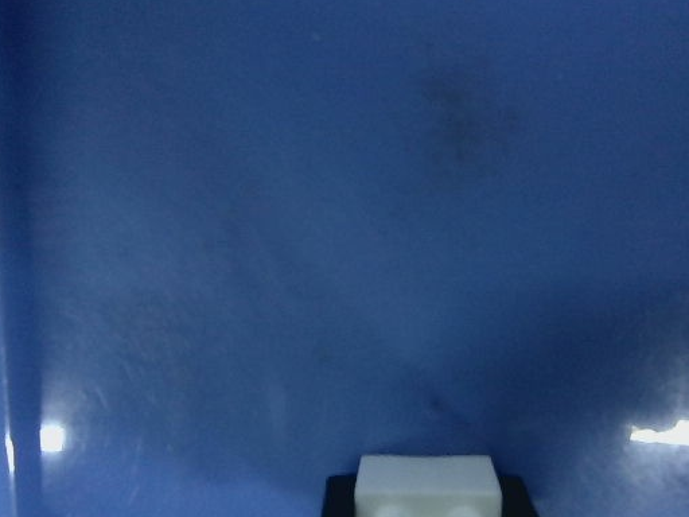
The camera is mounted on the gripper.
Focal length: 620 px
Give me the depth of the surface at 203,248.
Answer: ~15.0 centimeters
Can you measure the surface at 139,171 to the surface at 405,455?
Answer: ~9.2 centimeters
Would the surface at 405,455 be more than 30 centimeters from the camera in this shot?
Answer: No
The surface at 57,331 is how far from the camera?
Answer: ~15.5 centimeters
Checking: how far is the surface at 478,140 from my camera right now?
Answer: ~14.0 centimeters
